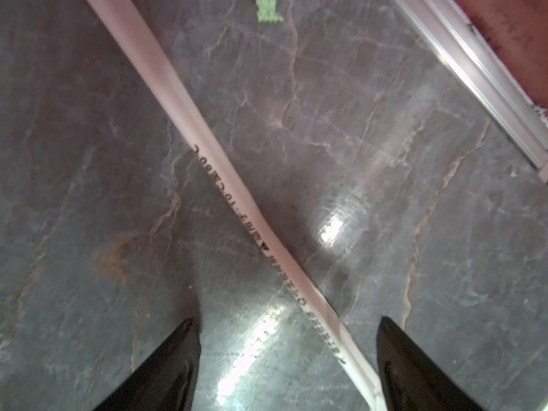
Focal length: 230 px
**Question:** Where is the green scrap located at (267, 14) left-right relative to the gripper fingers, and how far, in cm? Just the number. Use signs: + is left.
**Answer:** 0.8

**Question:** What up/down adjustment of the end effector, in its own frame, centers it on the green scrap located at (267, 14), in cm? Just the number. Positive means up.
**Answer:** 10.8

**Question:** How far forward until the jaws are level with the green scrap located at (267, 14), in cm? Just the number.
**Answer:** 4.2

